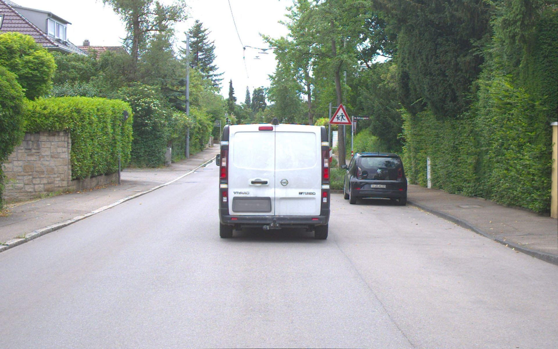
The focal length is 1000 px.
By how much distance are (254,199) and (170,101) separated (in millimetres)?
44949

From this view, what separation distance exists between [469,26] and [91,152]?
40.8 ft

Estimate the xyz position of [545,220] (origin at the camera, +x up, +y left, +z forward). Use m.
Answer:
(-1.00, -5.50, 20.43)

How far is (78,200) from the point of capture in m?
26.3

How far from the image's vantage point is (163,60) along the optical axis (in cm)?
5841

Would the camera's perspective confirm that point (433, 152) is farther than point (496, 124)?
Yes

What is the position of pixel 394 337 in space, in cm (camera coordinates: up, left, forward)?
(-135, -96, 812)

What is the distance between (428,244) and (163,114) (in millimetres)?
39915

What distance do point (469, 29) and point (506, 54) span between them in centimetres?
287

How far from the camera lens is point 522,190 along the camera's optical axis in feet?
76.8

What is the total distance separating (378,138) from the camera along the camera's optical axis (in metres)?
64.5

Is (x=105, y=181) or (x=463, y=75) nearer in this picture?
(x=463, y=75)

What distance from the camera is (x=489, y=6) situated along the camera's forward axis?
28550 mm

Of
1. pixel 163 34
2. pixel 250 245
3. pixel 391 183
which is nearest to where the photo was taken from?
pixel 250 245

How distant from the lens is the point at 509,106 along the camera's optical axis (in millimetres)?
24479

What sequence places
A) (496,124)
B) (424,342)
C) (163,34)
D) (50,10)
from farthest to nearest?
(50,10), (163,34), (496,124), (424,342)

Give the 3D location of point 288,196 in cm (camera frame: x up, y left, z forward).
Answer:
(-40, -18, 1567)

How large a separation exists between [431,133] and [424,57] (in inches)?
236

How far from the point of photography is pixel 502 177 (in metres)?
25.2

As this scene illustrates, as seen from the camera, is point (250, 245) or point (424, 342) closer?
point (424, 342)

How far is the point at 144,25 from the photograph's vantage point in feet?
186

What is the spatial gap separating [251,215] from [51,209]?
29.1 feet

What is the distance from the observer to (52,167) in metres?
29.7
